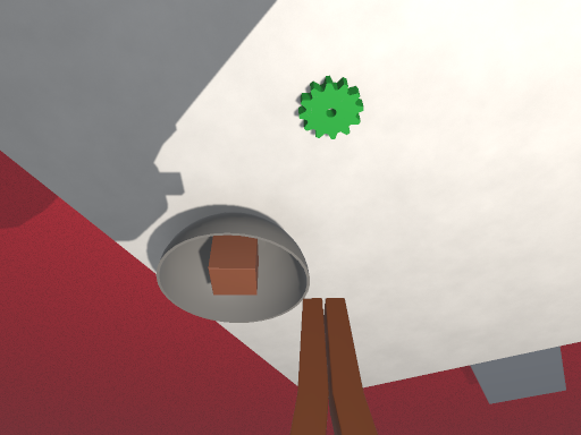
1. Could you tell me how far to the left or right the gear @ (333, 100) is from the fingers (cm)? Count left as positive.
-2.7
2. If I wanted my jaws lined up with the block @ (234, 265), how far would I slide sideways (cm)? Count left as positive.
+6.7
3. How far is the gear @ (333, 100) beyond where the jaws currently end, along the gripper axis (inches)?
9.8
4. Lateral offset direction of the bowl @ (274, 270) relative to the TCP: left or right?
left
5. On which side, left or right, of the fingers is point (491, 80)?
right
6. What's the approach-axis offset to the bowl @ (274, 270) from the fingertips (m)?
0.250
